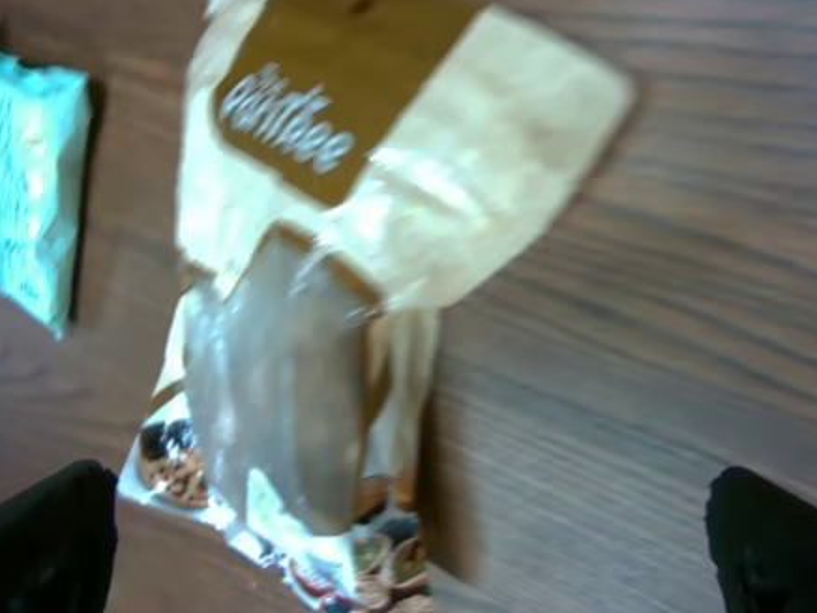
Q1. With a tolerance of 2 cm, is the gripper pointed at the snack bag seen at column 401, row 122?
A1. no

Q2. Exercise: find the lateral displacement from the fingertips to the teal packet. Measure in centimeters.
A2. left: 16.5 cm

Q3. The teal packet: how far in front of the fingers, along the direction the hand points (centimeters)?
A3. 17.1 cm

Q4. What is the depth gap between the gripper fingertips and the snack bag seen at column 401, row 122, along the approach direction only (centimeters)?
A4. 7.9 cm

